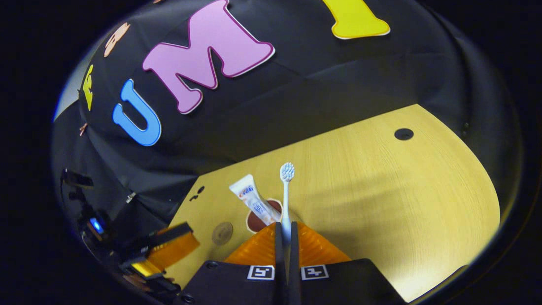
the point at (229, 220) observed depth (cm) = 41.7
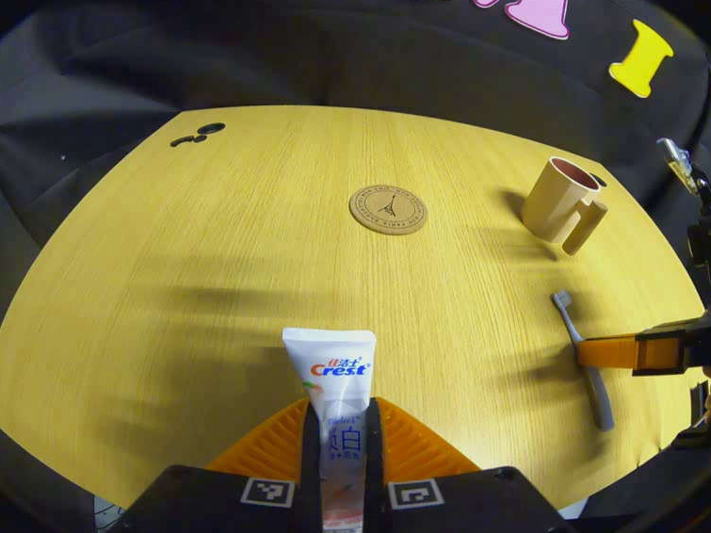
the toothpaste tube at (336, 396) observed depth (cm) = 12.5
